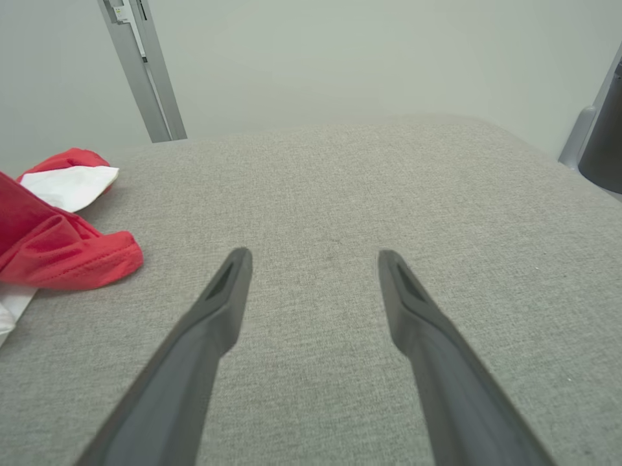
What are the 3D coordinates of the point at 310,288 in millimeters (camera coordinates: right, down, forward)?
(0, 34, 192)

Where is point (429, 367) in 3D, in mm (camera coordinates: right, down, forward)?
(26, 30, 72)

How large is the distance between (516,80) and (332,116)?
0.42m

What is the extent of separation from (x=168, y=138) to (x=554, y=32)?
83.7cm

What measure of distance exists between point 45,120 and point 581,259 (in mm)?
841

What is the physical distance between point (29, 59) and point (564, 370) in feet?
2.71

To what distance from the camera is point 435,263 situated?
20.6 cm

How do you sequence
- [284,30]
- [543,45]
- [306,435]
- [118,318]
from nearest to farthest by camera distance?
1. [306,435]
2. [118,318]
3. [284,30]
4. [543,45]

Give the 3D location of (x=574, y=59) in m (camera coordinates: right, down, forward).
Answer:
(0.580, -0.383, 0.692)

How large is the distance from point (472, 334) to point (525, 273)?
64mm

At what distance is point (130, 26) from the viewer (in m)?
0.54

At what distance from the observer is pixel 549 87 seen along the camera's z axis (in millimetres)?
726

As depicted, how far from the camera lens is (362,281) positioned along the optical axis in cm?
19.6

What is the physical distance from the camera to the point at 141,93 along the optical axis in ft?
1.99

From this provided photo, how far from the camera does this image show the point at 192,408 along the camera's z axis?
0.204 ft

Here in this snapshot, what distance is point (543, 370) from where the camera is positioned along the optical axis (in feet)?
0.51

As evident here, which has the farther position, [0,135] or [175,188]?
[0,135]

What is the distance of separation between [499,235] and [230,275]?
0.673ft

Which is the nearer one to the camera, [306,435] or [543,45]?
[306,435]

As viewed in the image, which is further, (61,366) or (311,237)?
(311,237)

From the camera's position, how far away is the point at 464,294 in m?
0.19

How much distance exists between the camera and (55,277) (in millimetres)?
178

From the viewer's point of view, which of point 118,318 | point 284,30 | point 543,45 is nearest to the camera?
point 118,318
